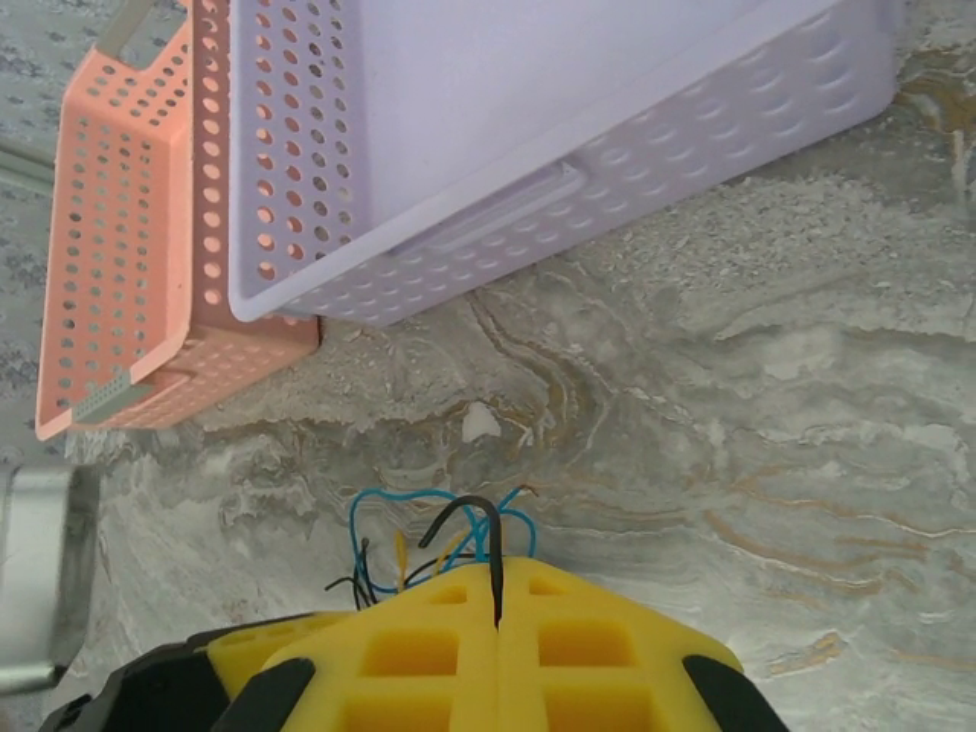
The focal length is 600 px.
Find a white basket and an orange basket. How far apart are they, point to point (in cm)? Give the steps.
White basket: at (455, 141), depth: about 30.1 cm
Orange basket: at (144, 221), depth: about 49.3 cm
Difference in the image plane: about 27.1 cm
Depth difference = 49.3 - 30.1 = 19.2 cm
Total distance = sqrt(difference in the image plane^2 + depth difference^2) = sqrt(27.1^2 + 19.2^2) = 33.2 cm
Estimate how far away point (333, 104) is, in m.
0.33
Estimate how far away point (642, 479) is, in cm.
21.7
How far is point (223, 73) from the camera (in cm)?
34.0
